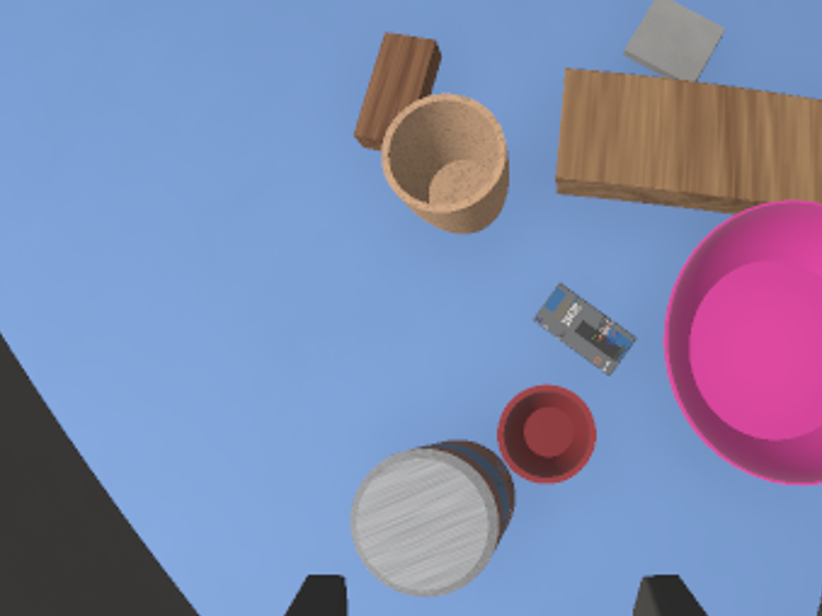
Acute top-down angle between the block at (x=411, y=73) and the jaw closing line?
about 75 deg
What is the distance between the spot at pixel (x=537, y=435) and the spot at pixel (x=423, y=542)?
about 5 in
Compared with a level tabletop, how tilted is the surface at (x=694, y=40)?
about 0 deg
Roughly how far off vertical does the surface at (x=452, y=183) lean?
about 89 deg
